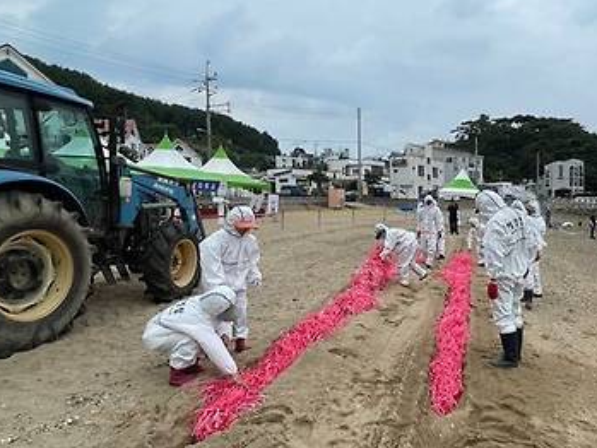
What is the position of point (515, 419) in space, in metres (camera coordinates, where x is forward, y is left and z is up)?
(3.78, -1.66, -1.51)

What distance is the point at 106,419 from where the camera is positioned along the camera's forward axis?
4116 millimetres

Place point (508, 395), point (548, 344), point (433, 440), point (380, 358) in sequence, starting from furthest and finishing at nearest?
1. point (548, 344)
2. point (380, 358)
3. point (508, 395)
4. point (433, 440)

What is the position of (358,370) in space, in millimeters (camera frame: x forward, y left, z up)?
(4680, -554, -1310)

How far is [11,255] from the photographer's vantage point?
5.45 metres

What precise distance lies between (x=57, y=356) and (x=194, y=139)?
248ft

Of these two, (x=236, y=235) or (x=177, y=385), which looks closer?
(x=177, y=385)

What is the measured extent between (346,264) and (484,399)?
8.69 m

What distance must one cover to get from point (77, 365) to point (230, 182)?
2146 centimetres

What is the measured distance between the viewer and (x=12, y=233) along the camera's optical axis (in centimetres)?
519

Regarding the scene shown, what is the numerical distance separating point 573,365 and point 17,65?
87.1 ft

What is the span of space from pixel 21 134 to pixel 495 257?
4.93 meters

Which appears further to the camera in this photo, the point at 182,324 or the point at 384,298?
the point at 384,298

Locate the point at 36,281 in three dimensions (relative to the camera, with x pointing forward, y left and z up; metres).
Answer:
(5.65, 2.41, -0.56)

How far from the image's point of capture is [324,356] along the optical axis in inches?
190

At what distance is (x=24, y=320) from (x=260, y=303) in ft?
11.0

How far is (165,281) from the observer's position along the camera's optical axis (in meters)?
7.43

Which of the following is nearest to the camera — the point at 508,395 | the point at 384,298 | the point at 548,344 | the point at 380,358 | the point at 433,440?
the point at 433,440

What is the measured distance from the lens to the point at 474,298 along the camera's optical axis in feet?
28.6

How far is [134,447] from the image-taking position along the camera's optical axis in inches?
140

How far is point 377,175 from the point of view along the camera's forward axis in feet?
255

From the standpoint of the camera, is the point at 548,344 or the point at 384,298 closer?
the point at 548,344

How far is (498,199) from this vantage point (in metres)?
5.79
